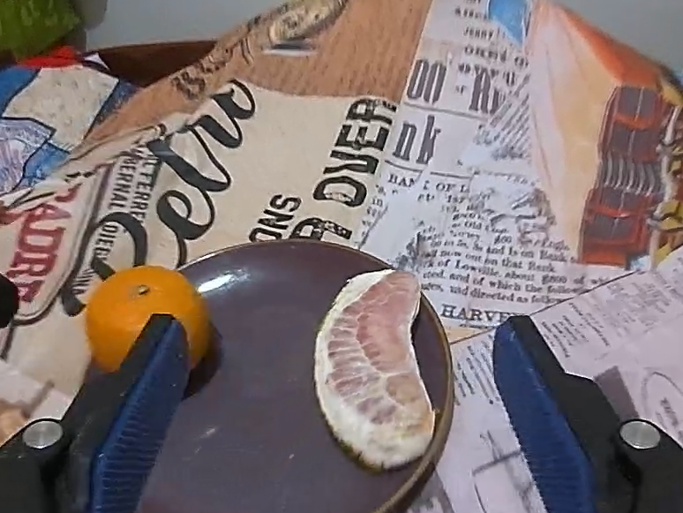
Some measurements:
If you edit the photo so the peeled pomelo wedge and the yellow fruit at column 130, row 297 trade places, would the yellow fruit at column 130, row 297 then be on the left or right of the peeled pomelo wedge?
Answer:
Right
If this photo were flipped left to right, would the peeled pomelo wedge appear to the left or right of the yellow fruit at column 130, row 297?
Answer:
Left
